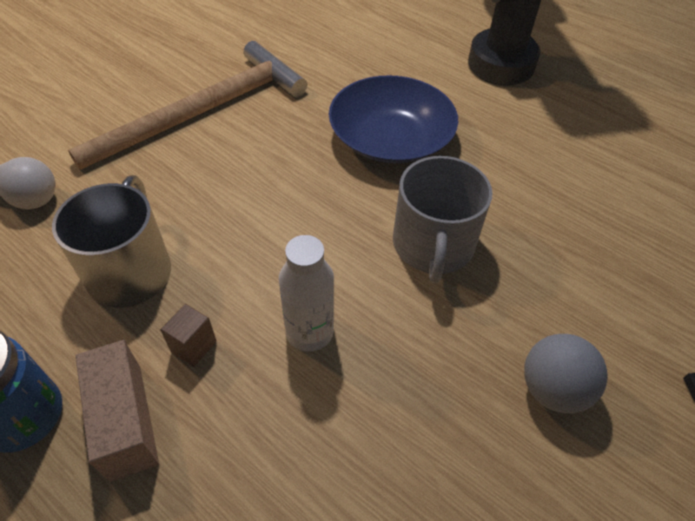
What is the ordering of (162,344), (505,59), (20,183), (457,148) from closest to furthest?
(162,344) → (20,183) → (457,148) → (505,59)

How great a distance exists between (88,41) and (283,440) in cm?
66.2

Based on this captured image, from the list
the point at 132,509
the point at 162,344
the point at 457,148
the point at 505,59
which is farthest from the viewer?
the point at 505,59

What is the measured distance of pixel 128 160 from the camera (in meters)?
0.68

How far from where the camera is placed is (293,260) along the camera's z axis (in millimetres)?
440

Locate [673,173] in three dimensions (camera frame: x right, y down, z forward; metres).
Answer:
(0.392, -0.105, 0.687)

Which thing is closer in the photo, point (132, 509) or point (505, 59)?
point (132, 509)

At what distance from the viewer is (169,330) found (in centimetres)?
49.3

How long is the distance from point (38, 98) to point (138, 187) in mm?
285

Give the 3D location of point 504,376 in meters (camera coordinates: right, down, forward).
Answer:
(0.143, 0.106, 0.522)

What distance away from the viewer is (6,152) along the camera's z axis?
2.239ft

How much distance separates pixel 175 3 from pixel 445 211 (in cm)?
56.9

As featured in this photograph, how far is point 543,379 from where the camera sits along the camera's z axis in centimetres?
46.7

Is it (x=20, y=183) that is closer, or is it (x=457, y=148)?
(x=20, y=183)

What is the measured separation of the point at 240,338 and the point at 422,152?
1.034 feet

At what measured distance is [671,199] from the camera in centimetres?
66.1

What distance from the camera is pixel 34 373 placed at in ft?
1.46

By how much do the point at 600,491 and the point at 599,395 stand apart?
0.252ft

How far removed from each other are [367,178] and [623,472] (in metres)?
0.39

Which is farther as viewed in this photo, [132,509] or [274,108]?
[274,108]

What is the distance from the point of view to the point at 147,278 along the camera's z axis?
1.779 ft

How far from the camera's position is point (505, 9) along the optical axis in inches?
28.44

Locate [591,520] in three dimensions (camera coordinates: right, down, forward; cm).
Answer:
(19.1, 20.4, 44.9)
